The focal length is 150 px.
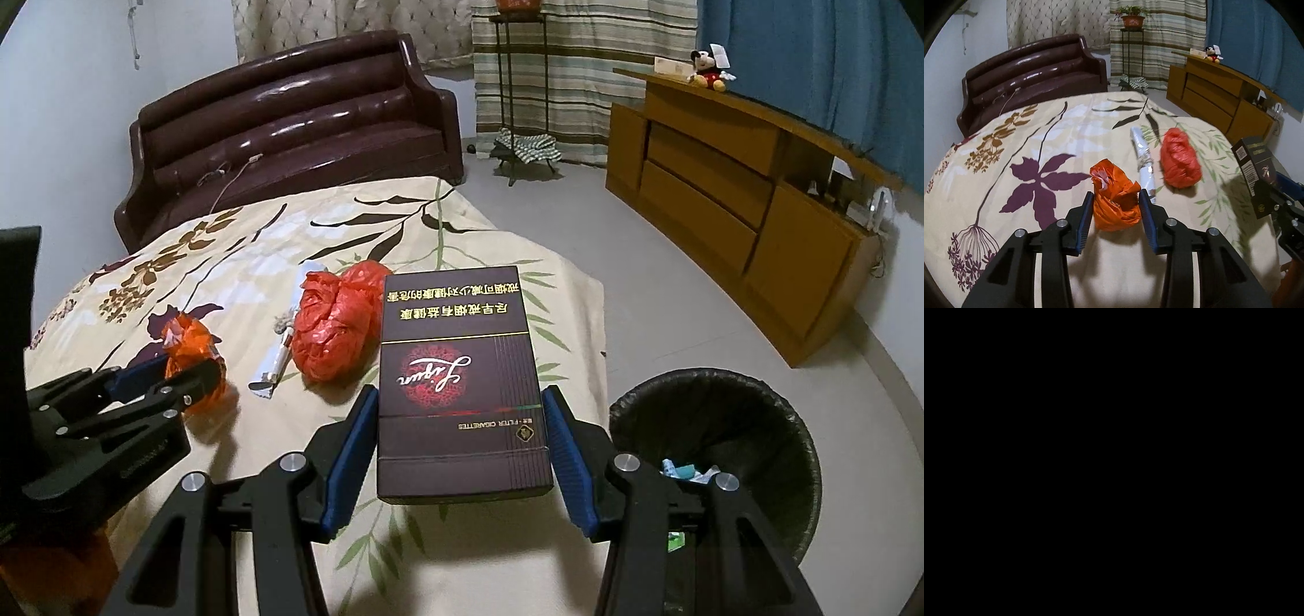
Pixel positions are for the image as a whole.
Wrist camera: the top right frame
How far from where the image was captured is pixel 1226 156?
0.631ft

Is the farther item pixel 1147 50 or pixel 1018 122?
pixel 1147 50

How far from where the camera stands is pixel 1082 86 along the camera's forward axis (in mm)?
1489

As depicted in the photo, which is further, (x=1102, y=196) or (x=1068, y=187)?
(x=1068, y=187)

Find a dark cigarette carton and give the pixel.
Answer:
(1254, 166)

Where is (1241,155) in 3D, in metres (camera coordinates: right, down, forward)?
(0.132, -0.004, 0.112)

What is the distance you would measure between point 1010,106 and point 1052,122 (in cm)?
130.1

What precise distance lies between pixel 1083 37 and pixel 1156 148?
7.526 feet

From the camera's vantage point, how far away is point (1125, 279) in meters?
0.095

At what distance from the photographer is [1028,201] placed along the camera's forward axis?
0.148 m

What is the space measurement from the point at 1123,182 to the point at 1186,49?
221.0 centimetres

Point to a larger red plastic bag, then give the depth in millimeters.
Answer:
[1180, 161], 141 millimeters

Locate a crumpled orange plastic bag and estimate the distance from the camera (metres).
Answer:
(1116, 204), 0.102 metres

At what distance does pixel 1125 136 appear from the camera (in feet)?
0.755

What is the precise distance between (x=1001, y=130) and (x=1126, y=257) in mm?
390

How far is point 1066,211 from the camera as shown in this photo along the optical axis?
14.2 cm

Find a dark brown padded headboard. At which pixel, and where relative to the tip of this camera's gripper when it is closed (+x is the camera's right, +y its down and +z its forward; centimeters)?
(1031, 71), offset (-113.2, -120.5, 129.7)

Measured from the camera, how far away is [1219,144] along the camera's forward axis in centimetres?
21.3

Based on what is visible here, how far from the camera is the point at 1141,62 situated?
1.683 metres

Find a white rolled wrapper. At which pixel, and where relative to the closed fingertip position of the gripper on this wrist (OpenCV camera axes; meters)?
[1143,156], offset (0.034, -0.038, 0.048)

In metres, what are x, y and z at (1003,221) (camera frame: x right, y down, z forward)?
(-0.137, 0.075, 0.125)

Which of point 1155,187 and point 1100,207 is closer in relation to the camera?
point 1100,207

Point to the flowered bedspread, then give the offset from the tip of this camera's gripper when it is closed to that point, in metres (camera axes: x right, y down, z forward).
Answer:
(1024, 138), offset (-0.179, -0.077, 0.109)
